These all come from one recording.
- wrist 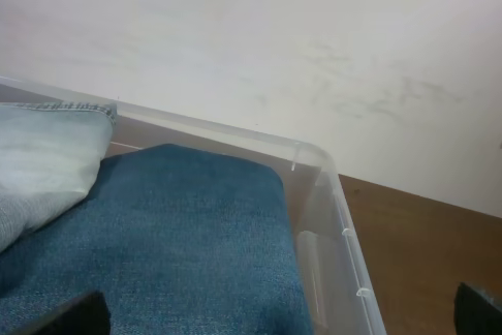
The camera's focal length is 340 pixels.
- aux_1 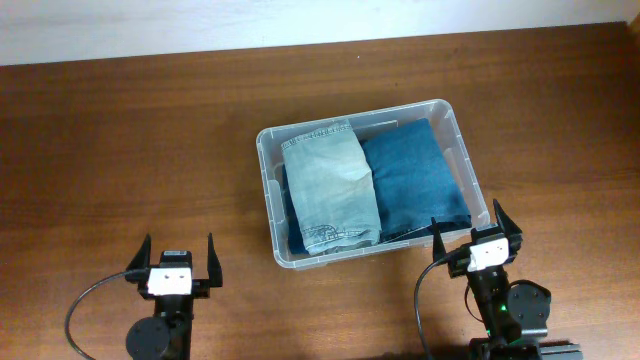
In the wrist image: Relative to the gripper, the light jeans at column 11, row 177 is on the left.
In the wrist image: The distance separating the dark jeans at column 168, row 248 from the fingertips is 108 mm.
